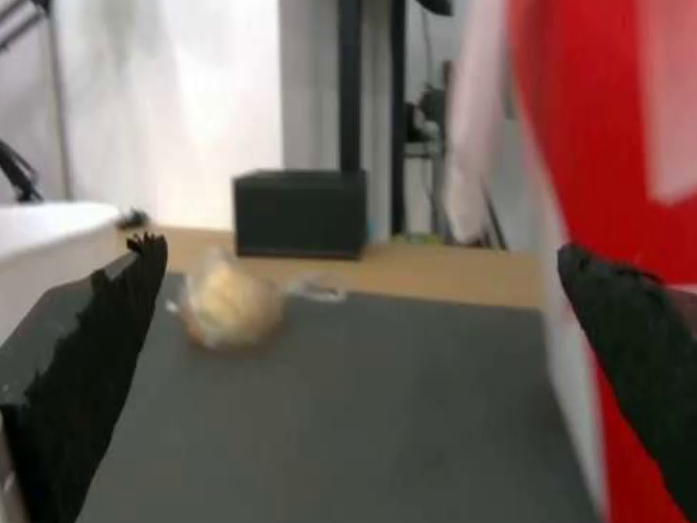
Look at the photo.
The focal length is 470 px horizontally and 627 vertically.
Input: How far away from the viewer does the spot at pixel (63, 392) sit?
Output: about 8.0cm
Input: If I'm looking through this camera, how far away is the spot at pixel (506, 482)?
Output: about 27.1cm
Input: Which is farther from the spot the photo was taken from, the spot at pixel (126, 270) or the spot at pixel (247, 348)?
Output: the spot at pixel (247, 348)
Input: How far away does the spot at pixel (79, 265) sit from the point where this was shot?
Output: about 39.2cm
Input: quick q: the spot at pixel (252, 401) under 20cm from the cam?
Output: nope
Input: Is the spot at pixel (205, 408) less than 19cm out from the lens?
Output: nope
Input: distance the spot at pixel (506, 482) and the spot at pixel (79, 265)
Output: about 36.0cm
